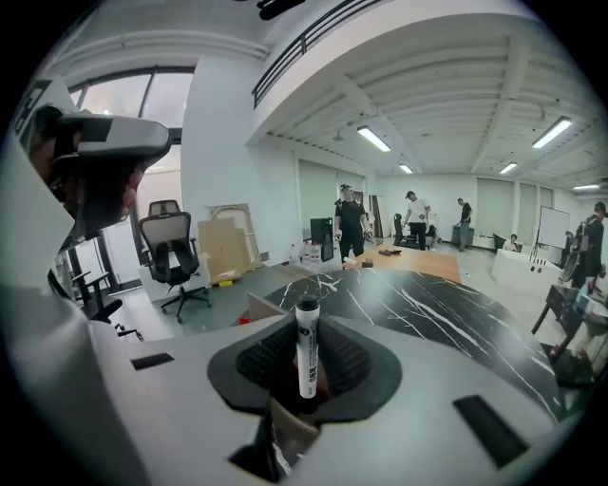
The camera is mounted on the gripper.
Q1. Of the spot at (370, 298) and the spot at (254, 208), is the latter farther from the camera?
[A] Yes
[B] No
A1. [A]

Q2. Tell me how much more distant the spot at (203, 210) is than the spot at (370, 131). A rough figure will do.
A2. 1 foot.

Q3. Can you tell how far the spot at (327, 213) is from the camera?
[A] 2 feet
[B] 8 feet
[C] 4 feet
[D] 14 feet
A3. [D]

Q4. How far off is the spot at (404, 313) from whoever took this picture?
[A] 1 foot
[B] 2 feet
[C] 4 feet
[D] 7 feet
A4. [A]

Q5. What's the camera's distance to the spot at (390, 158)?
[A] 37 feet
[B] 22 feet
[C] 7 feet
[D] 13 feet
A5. [D]

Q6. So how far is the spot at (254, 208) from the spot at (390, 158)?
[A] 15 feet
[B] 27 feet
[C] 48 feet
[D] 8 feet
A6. [A]

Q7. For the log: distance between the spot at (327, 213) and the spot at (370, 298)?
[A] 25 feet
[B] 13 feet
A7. [B]

